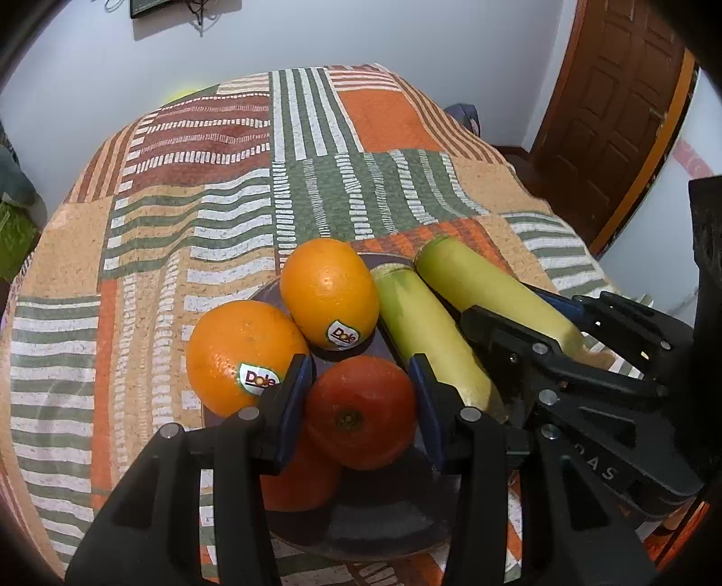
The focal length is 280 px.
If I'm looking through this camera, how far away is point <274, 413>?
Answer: about 7.8 cm
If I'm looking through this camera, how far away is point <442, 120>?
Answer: about 39.5 cm
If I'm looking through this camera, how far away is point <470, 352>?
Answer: about 13.8 cm
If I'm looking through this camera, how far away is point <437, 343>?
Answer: about 13.9 cm
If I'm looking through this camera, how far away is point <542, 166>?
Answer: about 156.3 cm
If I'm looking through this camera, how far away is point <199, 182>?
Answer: about 24.8 cm
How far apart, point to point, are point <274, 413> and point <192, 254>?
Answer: about 17.5 cm
